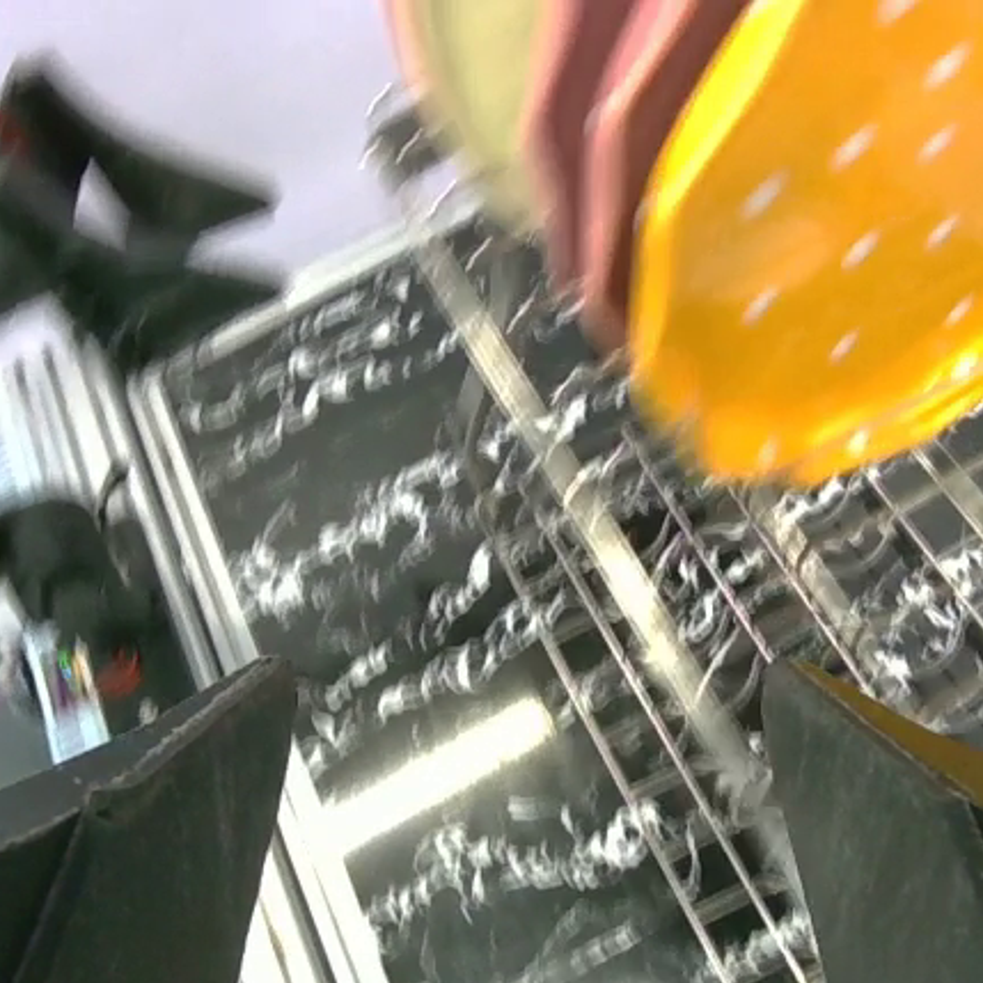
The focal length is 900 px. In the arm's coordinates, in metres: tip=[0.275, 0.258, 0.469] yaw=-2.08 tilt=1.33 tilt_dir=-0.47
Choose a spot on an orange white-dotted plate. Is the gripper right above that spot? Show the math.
Orange white-dotted plate: at (899, 189)
Spot straight below the gripper: (655, 909)
Gap right in the picture: about 0.094 m
Gap up in the picture: about 0.144 m
Picture right, in the arm's axes = (cos(yaw), sin(yaw)) = (cos(-2.08), sin(-2.08)) = (-0.487, -0.873)
Picture up, in the arm's axes = (-sin(yaw), cos(yaw)) = (0.873, -0.487)
Move = gap right * picture right + gap up * picture up = 0.094 * (-0.487, -0.873) + 0.144 * (0.873, -0.487) = (0.080, -0.152) m
Target = tip + move = (0.275, 0.258) + (0.080, -0.152) = (0.355, 0.106) m
Length of the move = sqrt(0.080^2 + (-0.152)^2) = 0.172 m
Lined up (within 0.02 m)? 0.172 >= 0.02, so no
